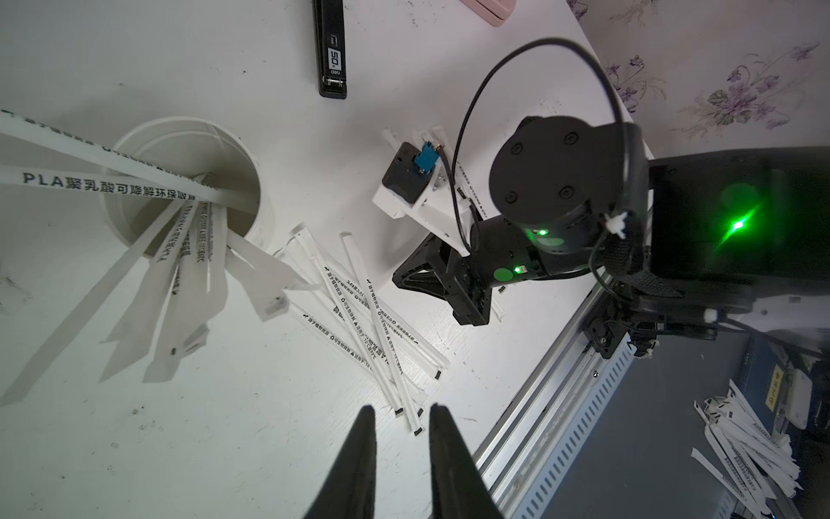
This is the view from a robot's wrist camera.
> you're the gripper. is the storage container at (x=189, y=135) less than 400 mm from your fingertips? Reply YES or NO.
YES.
